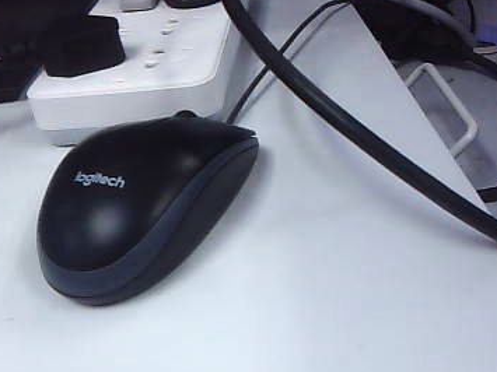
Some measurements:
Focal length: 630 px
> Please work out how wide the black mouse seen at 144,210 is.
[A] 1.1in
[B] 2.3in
[B] 2.3in
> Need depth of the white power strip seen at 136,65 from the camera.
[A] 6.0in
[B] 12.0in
[B] 12.0in
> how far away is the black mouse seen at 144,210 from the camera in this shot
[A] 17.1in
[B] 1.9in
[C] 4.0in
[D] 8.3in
[D] 8.3in
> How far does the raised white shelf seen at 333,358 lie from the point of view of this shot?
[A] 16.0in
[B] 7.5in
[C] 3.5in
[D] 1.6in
[B] 7.5in
